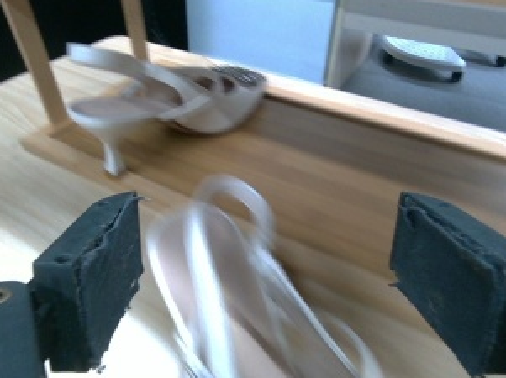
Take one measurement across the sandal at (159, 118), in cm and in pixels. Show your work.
True size: about 15.2 cm
Opposite edges: (69, 105), (232, 129)
Size in pixels = sqrt((232 - 69)^2 + (129 - 105)^2) = 165 px
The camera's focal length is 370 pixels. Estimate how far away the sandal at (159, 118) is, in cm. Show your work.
Depth = focal length * true size / size in pixels = 370 * 15.2 / 165 = 34.1 cm
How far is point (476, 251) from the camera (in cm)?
6.9
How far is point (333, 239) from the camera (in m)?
0.272
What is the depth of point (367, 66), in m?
1.655
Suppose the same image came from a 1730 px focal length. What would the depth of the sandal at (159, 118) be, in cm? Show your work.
Depth = focal length * true size / size in pixels = 1730 * 15.2 / 165 = 159.4 cm
